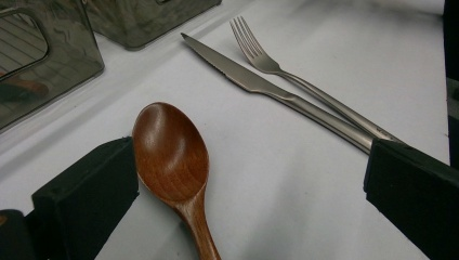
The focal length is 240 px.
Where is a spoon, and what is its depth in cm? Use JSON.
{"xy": [172, 157], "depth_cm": 14.1}
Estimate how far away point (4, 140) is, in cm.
14.4
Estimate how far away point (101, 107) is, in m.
0.17
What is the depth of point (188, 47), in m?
0.23
